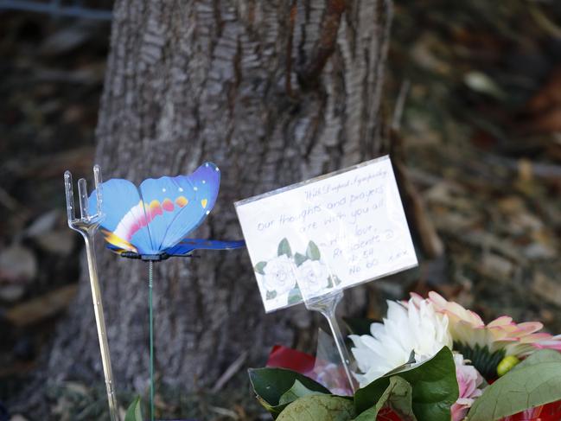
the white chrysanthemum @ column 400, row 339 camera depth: 66 centimetres
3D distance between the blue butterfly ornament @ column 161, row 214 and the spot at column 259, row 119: 15 centimetres
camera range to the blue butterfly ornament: 67 centimetres
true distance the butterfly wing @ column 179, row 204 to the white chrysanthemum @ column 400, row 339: 16 centimetres
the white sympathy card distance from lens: 69 centimetres
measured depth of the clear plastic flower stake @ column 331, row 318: 70 centimetres
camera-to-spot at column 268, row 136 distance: 80 centimetres
